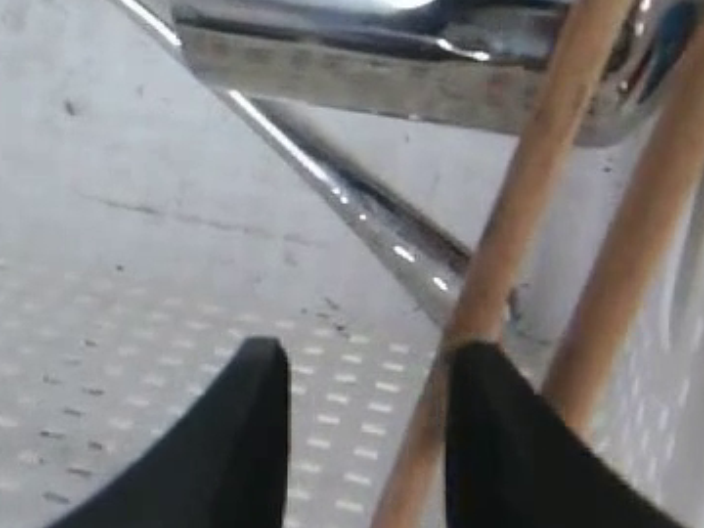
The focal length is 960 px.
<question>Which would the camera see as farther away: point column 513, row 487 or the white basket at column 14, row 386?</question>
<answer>the white basket at column 14, row 386</answer>
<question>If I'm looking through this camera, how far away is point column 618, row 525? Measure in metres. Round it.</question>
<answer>approx. 0.08 metres</answer>
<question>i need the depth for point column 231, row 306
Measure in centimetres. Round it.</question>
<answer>approx. 24 centimetres</answer>
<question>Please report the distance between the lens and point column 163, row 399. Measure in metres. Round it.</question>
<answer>approx. 0.20 metres</answer>
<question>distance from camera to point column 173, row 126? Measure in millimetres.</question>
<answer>approx. 227 millimetres</answer>
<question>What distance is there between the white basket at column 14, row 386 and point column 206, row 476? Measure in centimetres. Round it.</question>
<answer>approx. 13 centimetres</answer>
